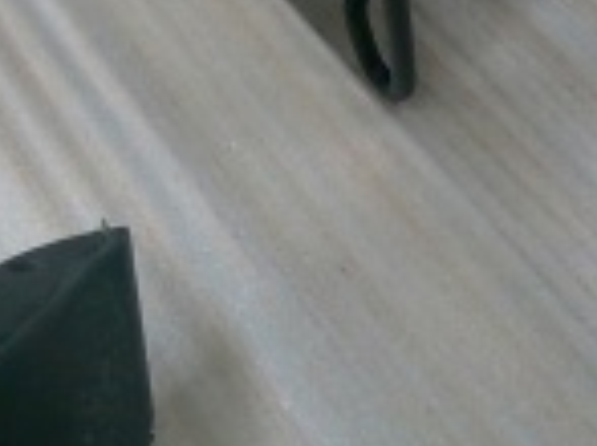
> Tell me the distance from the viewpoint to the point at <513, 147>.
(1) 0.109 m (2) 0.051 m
1
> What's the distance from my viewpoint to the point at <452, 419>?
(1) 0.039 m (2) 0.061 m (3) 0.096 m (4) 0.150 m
3
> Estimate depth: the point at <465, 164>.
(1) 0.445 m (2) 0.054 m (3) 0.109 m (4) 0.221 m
3
